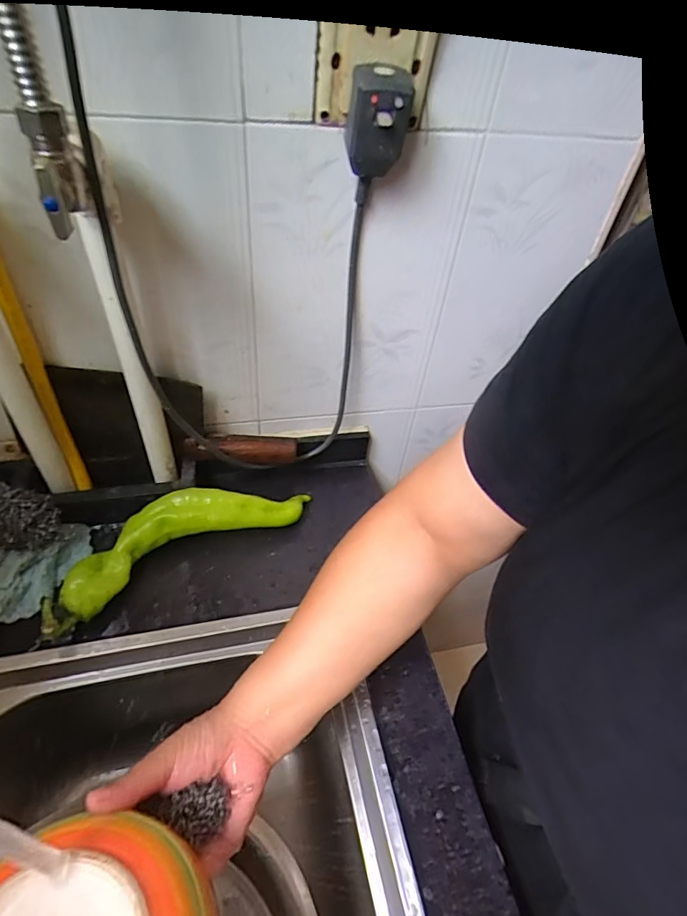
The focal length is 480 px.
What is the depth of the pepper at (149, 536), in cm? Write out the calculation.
Opposite edges: (41, 625), (309, 495)
Physical size ≈ 31.2 cm
Size in the image = sqrt((309 - 41)^2 + (625 - 495)^2) = 298 px
Distance from the camera = focal length * physical size / size in the image = 480 * 31.2 / 298 = 50.3 cm
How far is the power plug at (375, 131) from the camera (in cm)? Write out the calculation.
Opposite edges: (386, 65), (368, 185)
Physical size ≈ 9.1 cm
Size in the image = sqrt((386 - 368)^2 + (185 - 65)^2) = 121 px
Distance from the camera = focal length * physical size / size in the image = 480 * 9.1 / 121 = 36.1 cm
